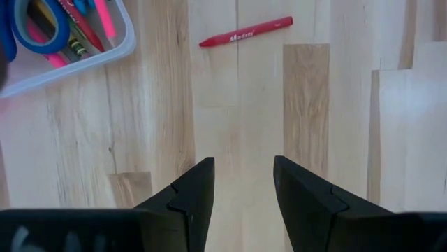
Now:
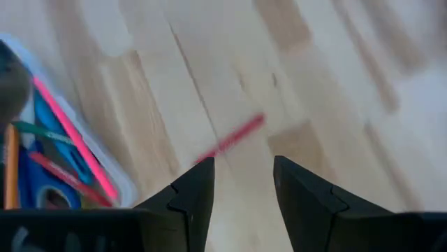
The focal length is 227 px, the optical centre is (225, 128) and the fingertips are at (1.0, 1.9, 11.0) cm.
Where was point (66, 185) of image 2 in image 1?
[56, 2]
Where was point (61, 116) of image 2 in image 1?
out of view
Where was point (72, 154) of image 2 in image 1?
out of view
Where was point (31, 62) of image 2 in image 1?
out of view
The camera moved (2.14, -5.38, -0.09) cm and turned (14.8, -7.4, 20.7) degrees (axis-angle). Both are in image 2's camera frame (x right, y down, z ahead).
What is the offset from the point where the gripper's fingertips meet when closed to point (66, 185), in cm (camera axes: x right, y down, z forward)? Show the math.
In image 1: (56, 2)
Lens distortion: small
Corrected for the turn = (56, 2) rotated by (-14.8, 7.4, -20.7) degrees = (88, 127)
Shift in y = 127 − 185 = -58 px
Pixels from centre = 127 − 128 = -1 px
Depth = (focal length × move down − pixels from centre × move ahead) ÷ shift = (227 × (-5.38) − (-1) × (-0.09)) ÷ (-58) = (-1221.26 − 0.09) ÷ (-58) = -1221.35 ÷ (-58) = 21.1 cm
Right of the camera ≈ -15.0 cm
Down from the camera ≈ 5.3 cm
Offset = (right, down, depth) − fingertips = (-15.0, 5.3, 21.1) − (1.0, 1.9, 11.0) = (-16.0, 3.4, 10.1) cm
Between the fingers? no
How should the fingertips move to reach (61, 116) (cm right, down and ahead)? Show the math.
In image 1: out of view, so can't triangulate
Depth by eye ≈ 21.5 cm
Right of the camera ≈ -15.7 cm
Down from the camera ≈ -1.1 cm
Offset = (right, down, depth) − fingertips = (-15.7, -1.1, 21.5) − (1.0, 1.9, 11.0) = (-16.7, -3.0, 10.5) cm
Between the fingers? no
